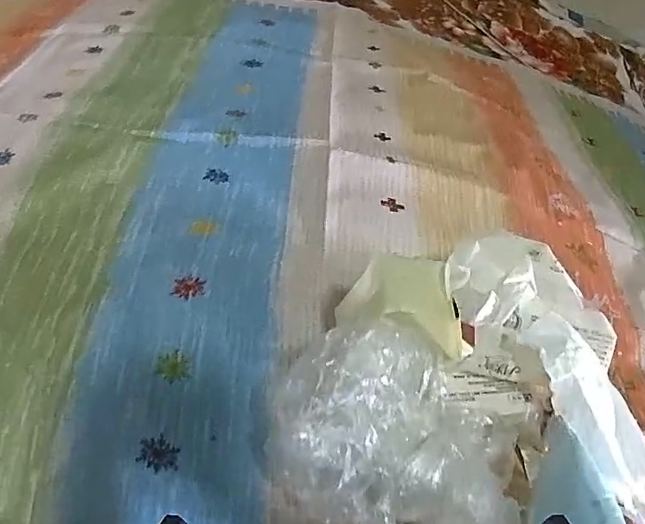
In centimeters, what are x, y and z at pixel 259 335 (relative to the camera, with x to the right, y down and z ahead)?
(-3.8, 4.4, 31.9)

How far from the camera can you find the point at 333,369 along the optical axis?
0.225 m

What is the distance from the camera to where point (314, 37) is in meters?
0.666

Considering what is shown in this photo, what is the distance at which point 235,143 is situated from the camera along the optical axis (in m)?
0.457

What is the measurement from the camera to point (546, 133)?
0.659 m

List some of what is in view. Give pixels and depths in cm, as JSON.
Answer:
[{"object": "striped bedspread", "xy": [28, 303], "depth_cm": 30.0}, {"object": "blue face mask", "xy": [590, 476], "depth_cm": 20.2}]

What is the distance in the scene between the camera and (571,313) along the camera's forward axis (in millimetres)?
314

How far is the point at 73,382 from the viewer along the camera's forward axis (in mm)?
269

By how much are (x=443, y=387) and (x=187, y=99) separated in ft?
1.286

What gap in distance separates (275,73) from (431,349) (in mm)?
428

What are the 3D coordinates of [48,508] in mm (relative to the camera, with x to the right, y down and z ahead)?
(-139, 112, 217)

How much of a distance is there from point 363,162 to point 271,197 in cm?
10.2

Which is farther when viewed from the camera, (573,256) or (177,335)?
(573,256)

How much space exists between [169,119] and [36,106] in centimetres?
13.9

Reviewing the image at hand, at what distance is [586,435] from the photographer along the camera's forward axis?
0.250 metres

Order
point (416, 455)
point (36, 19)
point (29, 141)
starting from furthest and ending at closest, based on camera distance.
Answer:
point (36, 19), point (29, 141), point (416, 455)

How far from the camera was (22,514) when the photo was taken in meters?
0.212

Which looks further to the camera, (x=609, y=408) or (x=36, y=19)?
(x=36, y=19)
